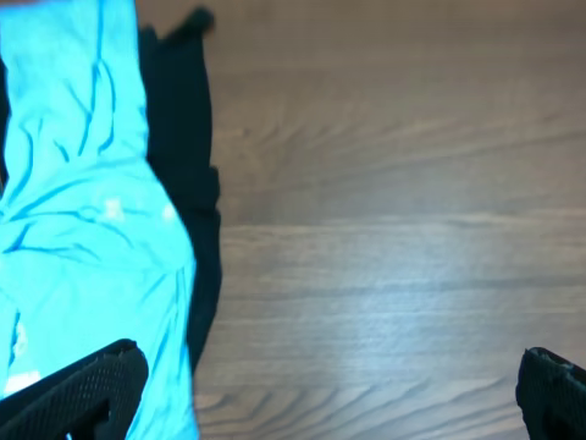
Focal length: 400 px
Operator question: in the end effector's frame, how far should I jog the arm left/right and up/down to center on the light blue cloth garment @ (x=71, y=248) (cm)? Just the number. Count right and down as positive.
(-24.5, 11.4)

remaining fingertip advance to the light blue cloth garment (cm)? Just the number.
24.9

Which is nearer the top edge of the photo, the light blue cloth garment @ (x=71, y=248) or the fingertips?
the light blue cloth garment @ (x=71, y=248)

